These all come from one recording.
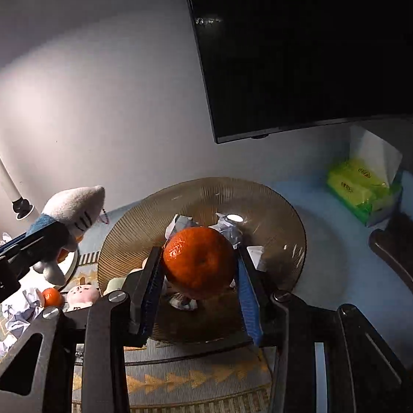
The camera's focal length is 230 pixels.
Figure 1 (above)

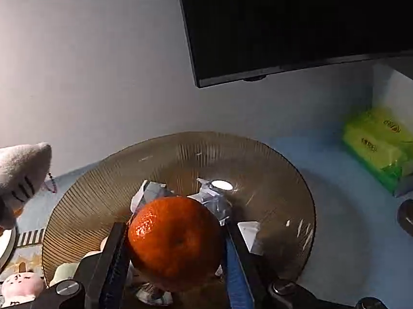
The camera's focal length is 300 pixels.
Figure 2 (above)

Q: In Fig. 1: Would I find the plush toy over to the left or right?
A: left
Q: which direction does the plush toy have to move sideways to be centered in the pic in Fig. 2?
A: right
